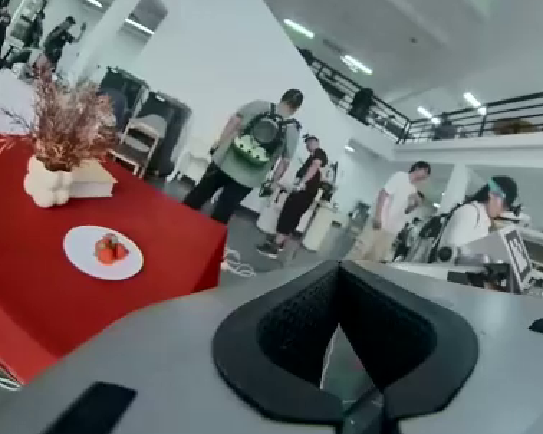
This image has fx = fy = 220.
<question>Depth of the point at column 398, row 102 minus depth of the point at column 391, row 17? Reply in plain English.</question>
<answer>Looks like 1.58 m.</answer>
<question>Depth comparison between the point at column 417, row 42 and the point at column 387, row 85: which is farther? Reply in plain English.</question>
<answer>The point at column 387, row 85 is more distant.</answer>
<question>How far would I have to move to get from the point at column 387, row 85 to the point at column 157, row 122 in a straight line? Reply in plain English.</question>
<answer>Just about 5.60 m.</answer>
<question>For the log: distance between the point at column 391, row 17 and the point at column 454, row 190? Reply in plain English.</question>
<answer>That's roughly 4.20 m.</answer>
